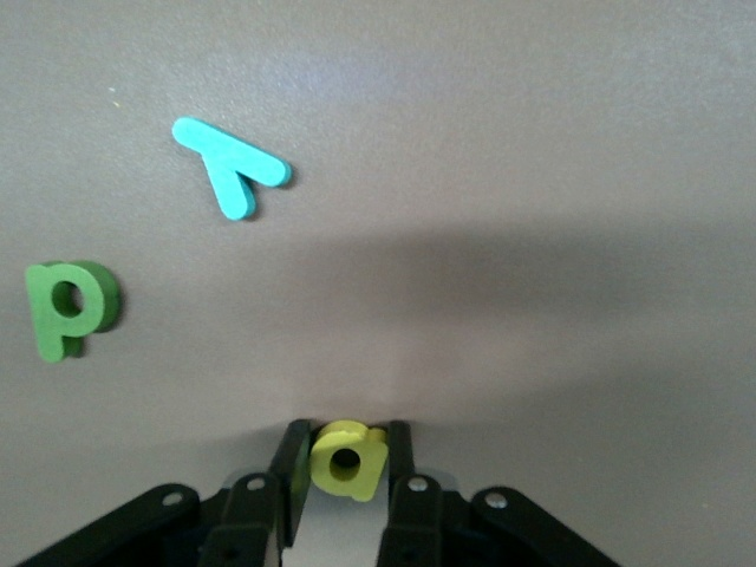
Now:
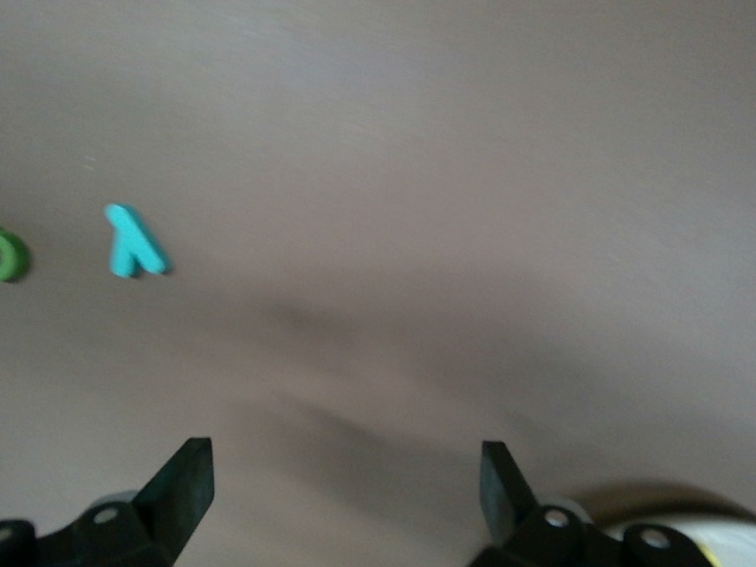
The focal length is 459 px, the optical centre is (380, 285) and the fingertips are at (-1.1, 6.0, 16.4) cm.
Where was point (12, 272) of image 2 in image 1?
[105, 315]
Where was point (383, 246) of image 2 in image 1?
out of view
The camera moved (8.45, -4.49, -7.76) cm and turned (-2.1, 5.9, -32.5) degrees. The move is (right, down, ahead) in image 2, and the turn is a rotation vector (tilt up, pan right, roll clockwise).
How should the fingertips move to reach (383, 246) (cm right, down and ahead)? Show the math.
Match in image 1: out of view, so can't triangulate
Depth by eye ≈ 21.1 cm
Right of the camera = (x - centre x) · depth / focal length = (383 - 380) · 21.1 / 459 = 0.1 cm
Down from the camera = (y - centre y) · depth / focal length = (246 - 285) · 21.1 / 459 = -1.8 cm
Offset = (right, down, depth) - fingertips = (0.1, -1.8, 21.1) - (-1.1, 6.0, 16.4) = (1.2, -7.8, 4.7) cm
Between the fingers? no
